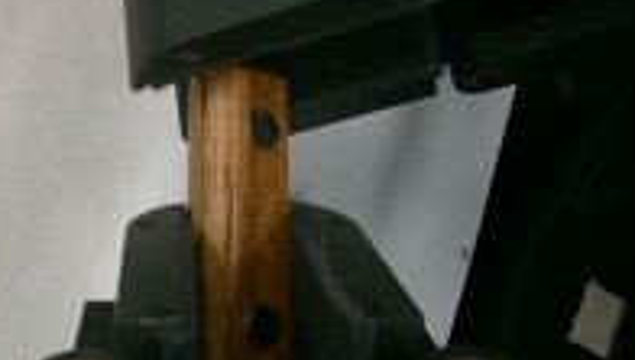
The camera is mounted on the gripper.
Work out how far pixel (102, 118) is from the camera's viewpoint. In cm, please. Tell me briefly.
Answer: By my estimate, pixel (102, 118) is 16.1 centimeters from the camera.
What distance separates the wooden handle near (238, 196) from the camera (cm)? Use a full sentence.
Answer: The wooden handle near (238, 196) has a depth from the camera of 8.1 centimeters.
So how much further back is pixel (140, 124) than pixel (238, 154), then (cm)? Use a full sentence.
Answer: From the camera, pixel (140, 124) is more distant than pixel (238, 154) by 8.2 centimeters.
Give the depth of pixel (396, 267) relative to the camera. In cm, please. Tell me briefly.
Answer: The distance from the camera to pixel (396, 267) is 17.7 centimeters.
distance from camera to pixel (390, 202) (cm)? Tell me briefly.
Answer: Pixel (390, 202) sits 18.0 centimeters from the camera.
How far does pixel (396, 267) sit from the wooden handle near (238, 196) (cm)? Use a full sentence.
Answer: The distance from the wooden handle near (238, 196) to pixel (396, 267) is 10.2 centimeters.
